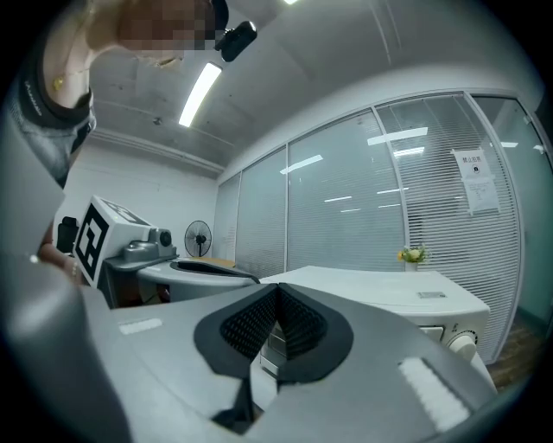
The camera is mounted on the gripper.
In the real scene, point (x=338, y=217) and point (x=267, y=118) are separated by 2.19 m, point to point.
The z-distance from the camera to point (x=217, y=251) is 2.71 m.
From where the picture was taken, point (x=338, y=217) is about 1.06 m away.
In terms of distance to the camera, between point (x=195, y=130) and point (x=301, y=202) the larger belongs to point (x=195, y=130).
Measured in 3D, the distance from point (x=195, y=130) to point (x=320, y=184) is 2.40 m.
